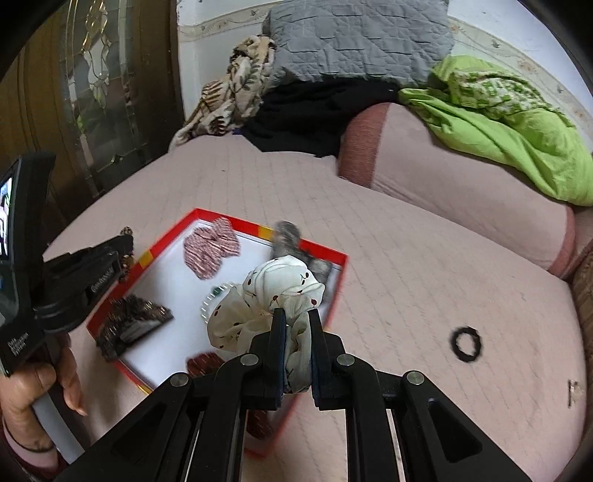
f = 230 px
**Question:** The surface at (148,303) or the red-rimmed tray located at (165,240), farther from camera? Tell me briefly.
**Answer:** My answer is the red-rimmed tray located at (165,240).

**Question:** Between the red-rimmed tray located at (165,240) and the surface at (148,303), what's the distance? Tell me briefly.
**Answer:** About 13.2 centimeters, straight-line.

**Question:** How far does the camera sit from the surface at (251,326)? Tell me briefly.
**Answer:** About 12.4 centimeters.

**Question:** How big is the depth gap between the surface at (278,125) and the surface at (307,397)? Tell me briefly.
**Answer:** 37.8 centimeters, approximately.

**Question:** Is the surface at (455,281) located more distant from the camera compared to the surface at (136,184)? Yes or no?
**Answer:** No

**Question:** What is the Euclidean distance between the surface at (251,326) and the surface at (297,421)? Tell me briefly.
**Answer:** The distance is about 13.9 centimeters.

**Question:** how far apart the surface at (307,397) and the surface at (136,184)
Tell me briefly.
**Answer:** About 63.4 centimeters, straight-line.

